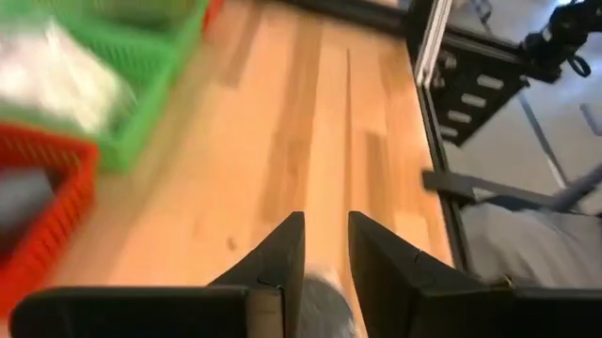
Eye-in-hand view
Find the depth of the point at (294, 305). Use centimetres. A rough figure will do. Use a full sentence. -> The range from the camera to the point at (294, 305) is 7 cm.
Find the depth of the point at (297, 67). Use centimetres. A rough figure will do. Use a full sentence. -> The range from the camera to the point at (297, 67) is 39 cm.
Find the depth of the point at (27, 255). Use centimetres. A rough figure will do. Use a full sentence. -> The range from the camera to the point at (27, 255) is 16 cm.
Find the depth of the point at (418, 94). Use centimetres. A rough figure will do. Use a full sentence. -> The range from the camera to the point at (418, 94) is 42 cm.
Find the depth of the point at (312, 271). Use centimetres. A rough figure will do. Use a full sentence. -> The range from the camera to the point at (312, 271) is 24 cm.
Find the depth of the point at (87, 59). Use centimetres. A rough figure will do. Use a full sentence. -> The range from the camera to the point at (87, 59) is 25 cm.
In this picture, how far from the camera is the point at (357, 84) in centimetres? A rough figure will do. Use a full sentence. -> The picture puts the point at (357, 84) at a depth of 40 cm.
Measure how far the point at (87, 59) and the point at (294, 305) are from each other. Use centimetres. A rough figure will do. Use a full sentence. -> Measured in 3D, the distance from the point at (87, 59) to the point at (294, 305) is 28 cm.
